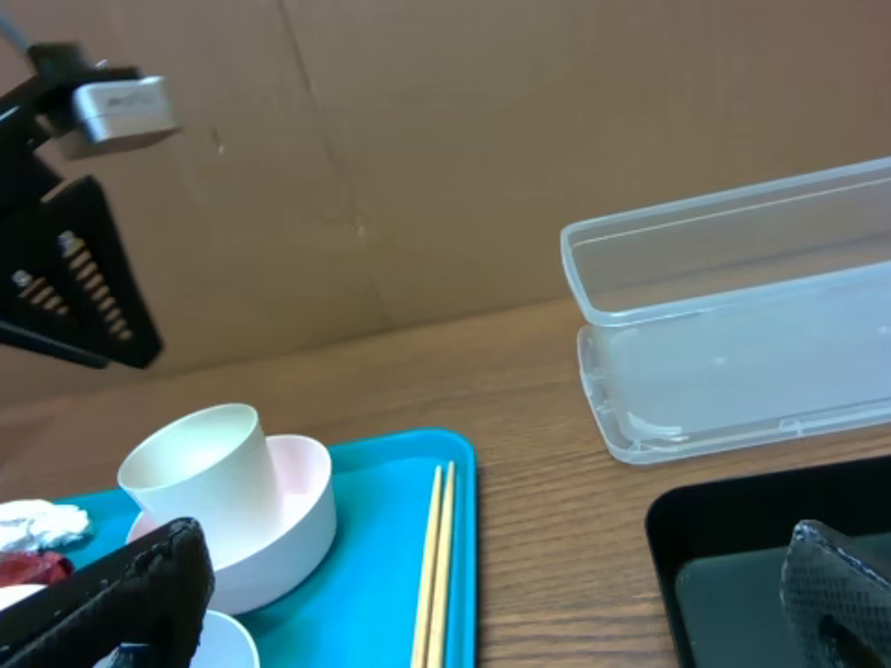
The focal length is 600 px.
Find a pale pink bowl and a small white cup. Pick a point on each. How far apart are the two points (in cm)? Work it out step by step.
Pale pink bowl: pixel (262, 576), depth: about 31.6 cm
Small white cup: pixel (192, 485), depth: about 30.7 cm
Offset in the image plane: about 6.0 cm
Depth offset = 31.6 - 30.7 = 0.9 cm
Straight-line distance = sqrt(offset in the image plane^2 + depth offset^2) = sqrt(6.0^2 + 0.9^2) = 6.1 cm
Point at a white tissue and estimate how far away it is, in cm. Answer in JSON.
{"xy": [30, 526], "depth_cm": 41.9}
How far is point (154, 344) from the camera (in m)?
0.267
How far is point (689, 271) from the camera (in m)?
0.504
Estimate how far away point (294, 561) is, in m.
0.330
